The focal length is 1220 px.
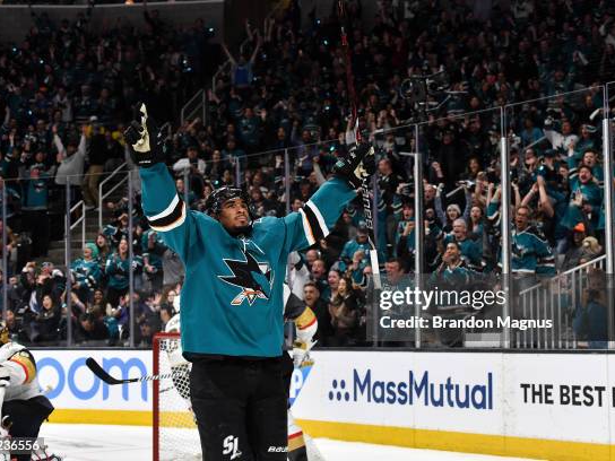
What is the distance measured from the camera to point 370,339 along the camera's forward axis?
32.0ft

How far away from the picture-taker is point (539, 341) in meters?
8.48

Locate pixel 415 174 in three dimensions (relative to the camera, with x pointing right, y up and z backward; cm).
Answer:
(83, 43, -934)

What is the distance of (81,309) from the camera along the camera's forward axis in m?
12.0

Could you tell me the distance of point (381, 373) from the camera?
380 inches

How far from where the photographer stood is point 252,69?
17.3m

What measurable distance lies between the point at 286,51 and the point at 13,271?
611 cm

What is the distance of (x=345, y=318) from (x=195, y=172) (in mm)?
2254

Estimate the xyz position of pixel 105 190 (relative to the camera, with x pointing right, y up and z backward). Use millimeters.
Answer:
(-1959, 390, -11846)

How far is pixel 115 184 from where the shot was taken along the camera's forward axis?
11.9m

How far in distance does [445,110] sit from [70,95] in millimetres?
7971

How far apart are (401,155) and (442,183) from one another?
0.48 m

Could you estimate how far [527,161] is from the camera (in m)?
8.57

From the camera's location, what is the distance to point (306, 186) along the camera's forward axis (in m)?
10.2

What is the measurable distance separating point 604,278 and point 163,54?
12.4 m

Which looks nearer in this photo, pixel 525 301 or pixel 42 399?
pixel 42 399

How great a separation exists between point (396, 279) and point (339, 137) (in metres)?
2.70

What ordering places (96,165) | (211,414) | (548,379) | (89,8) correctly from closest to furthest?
(211,414)
(548,379)
(96,165)
(89,8)

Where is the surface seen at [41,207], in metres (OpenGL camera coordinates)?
(-2.69, 0.23, -12.34)

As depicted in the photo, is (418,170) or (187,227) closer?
(187,227)

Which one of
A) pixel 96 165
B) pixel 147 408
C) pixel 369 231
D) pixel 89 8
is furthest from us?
pixel 89 8

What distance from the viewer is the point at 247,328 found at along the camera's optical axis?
4437 mm

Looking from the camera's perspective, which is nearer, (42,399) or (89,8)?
(42,399)
